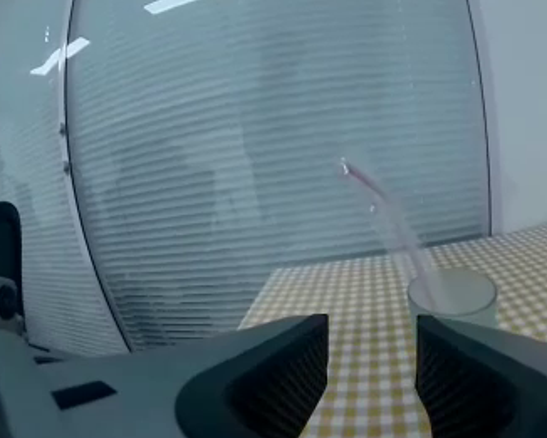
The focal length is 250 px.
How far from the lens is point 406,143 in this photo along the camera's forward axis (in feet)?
1.51

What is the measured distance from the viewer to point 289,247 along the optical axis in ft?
1.92

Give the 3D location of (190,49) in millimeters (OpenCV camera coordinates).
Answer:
(-214, -374, 534)

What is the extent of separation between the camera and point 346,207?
530 mm

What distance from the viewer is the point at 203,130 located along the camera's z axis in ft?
1.86

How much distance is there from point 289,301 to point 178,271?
365 millimetres

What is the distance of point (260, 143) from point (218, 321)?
468 mm

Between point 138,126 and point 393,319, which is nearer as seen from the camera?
point 393,319

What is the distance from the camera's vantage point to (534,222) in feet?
1.27

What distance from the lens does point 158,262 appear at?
68.8cm

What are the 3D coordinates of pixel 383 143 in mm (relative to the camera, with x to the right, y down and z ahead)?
(221, -158, 475)

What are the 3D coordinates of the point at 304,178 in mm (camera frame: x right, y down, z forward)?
(64, -85, 539)

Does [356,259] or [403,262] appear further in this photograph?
[356,259]

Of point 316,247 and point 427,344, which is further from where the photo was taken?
point 316,247

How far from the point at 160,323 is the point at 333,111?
73.7 cm

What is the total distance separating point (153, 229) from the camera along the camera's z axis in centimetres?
66.6

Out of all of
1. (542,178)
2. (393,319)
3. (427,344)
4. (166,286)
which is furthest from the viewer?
(166,286)

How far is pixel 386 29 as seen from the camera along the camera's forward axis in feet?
1.35

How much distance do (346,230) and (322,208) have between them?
7.1 centimetres

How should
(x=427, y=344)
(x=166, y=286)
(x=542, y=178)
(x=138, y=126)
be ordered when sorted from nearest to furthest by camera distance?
(x=427, y=344) < (x=542, y=178) < (x=138, y=126) < (x=166, y=286)

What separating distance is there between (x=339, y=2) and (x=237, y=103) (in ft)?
1.03

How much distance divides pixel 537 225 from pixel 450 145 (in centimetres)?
30.6

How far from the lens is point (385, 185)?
49.5 centimetres
